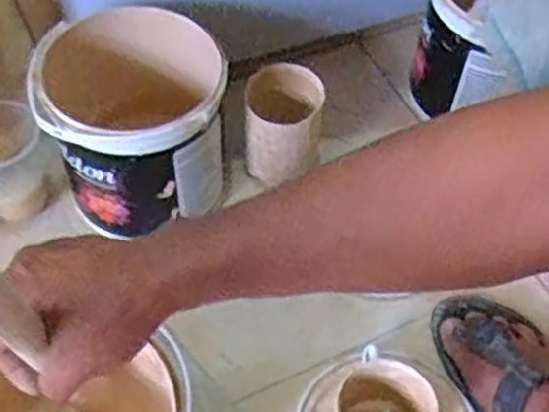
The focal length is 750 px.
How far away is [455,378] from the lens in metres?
0.74

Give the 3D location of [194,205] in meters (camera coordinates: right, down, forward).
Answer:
(-0.082, -0.001, 0.773)

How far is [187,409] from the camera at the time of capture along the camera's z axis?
53.5cm

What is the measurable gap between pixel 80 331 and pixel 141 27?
0.44 metres

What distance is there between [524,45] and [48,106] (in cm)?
42.7

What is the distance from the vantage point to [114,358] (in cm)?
43.1

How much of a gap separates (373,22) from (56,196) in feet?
1.53

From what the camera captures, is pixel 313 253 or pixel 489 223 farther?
pixel 313 253

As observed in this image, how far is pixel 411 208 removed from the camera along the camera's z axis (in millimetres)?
367

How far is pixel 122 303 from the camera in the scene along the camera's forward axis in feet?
1.39

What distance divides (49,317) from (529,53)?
13.49 inches

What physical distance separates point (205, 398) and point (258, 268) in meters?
0.36

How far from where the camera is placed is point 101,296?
422mm

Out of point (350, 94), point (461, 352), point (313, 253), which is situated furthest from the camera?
point (350, 94)

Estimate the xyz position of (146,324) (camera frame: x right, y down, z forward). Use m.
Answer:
(-0.073, 0.068, 0.429)

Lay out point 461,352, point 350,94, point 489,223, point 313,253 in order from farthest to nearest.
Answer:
point 350,94 → point 461,352 → point 313,253 → point 489,223

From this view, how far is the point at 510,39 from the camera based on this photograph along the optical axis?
498 millimetres

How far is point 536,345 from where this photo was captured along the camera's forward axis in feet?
2.40

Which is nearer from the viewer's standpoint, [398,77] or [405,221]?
[405,221]

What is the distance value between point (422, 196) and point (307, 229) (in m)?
0.06

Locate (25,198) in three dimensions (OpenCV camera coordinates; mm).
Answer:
(-267, -8, 813)

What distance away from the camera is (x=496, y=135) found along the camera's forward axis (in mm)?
353

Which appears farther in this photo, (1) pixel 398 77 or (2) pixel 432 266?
(1) pixel 398 77
